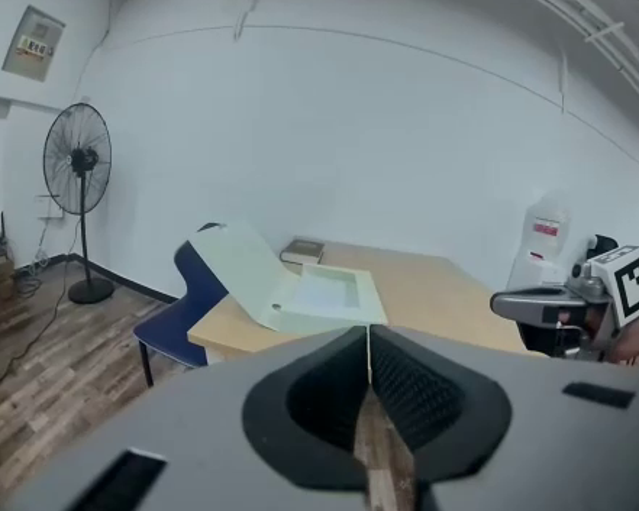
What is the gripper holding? The gripper isn't holding anything; its jaws are empty.
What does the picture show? A gripper faces a light wooden desk with an open pale green box on it, with a blue chair and a black standing fan to the left, a clear bottle and another device to the right, and a white wall behind.
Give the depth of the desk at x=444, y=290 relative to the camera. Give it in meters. 0.794 meters
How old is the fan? Can't tell from the photo.
